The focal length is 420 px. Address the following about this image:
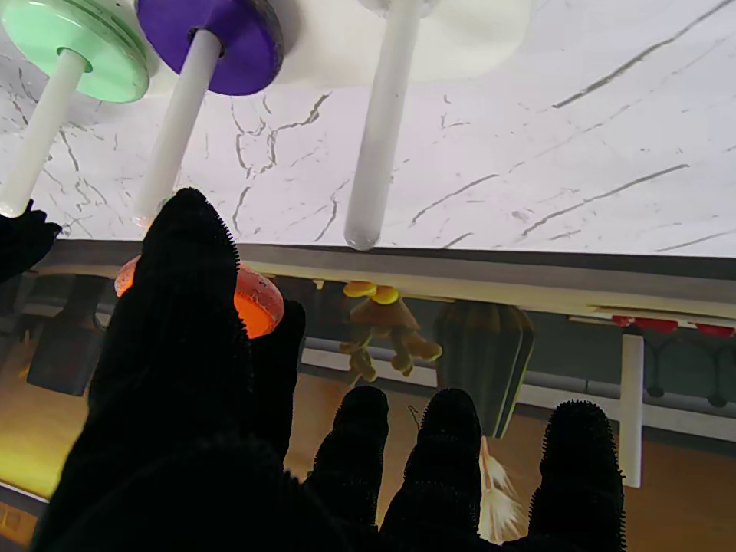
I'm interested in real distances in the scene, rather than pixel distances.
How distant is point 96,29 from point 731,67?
25.3cm

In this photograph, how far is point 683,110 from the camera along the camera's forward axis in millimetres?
207

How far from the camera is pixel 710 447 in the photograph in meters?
0.501

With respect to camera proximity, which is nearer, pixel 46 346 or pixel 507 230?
pixel 507 230

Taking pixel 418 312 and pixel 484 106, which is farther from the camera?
pixel 418 312

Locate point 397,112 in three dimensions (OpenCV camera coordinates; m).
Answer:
(0.008, -0.046, 0.120)

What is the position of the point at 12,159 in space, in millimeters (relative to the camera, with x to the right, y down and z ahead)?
(-378, -124, 413)

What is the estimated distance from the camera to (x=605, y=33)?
0.584 ft

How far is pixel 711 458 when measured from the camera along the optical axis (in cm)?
49.7

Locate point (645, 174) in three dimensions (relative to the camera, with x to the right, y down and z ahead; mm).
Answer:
(157, -57, 254)

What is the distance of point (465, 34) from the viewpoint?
14.7 cm

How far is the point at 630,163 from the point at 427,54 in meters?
0.154

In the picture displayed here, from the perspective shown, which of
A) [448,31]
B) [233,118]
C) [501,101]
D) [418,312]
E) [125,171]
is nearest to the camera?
[448,31]

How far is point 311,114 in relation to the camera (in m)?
0.257

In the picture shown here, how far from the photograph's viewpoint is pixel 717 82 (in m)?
0.190

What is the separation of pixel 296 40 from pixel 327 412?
22.84 inches

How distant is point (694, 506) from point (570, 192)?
44.0cm

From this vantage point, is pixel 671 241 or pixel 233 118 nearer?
pixel 233 118

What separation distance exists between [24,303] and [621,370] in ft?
4.043

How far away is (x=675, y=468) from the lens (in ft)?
1.653

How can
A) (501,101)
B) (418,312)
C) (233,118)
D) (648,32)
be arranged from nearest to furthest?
(648,32)
(501,101)
(233,118)
(418,312)

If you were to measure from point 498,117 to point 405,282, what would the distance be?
1.472 feet

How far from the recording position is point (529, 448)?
55.5cm
